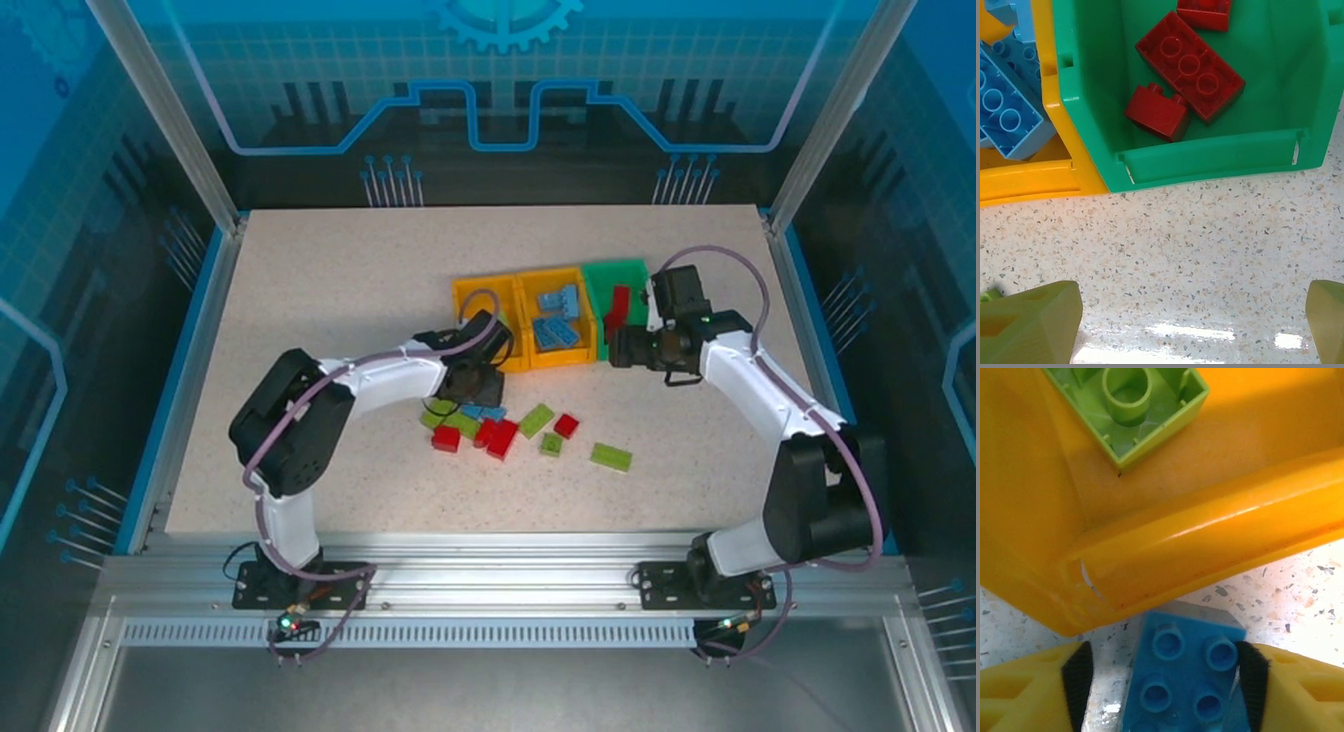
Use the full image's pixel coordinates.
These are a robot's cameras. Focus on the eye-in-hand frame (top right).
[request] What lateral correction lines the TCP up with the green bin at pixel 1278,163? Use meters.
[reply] Probably 0.047m to the right.
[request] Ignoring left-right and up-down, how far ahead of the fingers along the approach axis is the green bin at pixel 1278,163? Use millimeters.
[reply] 81mm along the approach axis.
